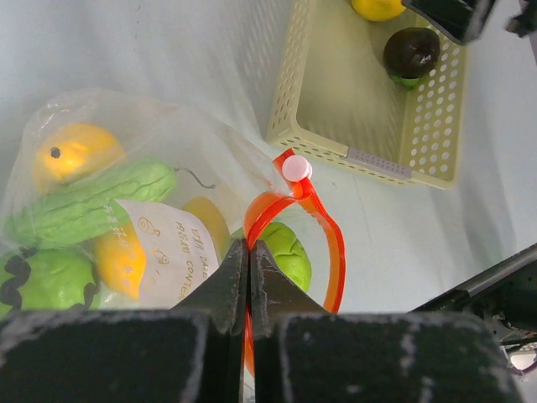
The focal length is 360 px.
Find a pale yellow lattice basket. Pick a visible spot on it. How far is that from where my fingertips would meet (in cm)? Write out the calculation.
Where the fingertips would meet: at (251, 248), depth ~ 14.9 cm
Pale yellow lattice basket: at (379, 129), depth ~ 46.1 cm
Ahead = object depth - fingertip depth = 46.1 - 14.9 = 31.2 cm
Right of the fingertips ~ 16.1 cm
Down from the fingertips ~ -11.2 cm
Distance = sqrt(ahead**2 + right**2 + down**2) = sqrt(31.2**2 + 16.1**2 + (-11.2)**2) = 36.9 cm
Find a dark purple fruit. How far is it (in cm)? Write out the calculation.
Position in the image: (411, 50)
Edge pixels: (411, 28), (411, 78)
Apparent size = 78 - 28 = 50 px
Physical size ~ 5.9 cm
Depth = focal length * physical size / apparent size = 360 * 5.9 / 50 = 42.5 cm
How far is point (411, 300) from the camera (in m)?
0.462
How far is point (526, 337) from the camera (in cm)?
51.5
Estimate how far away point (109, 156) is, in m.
0.292
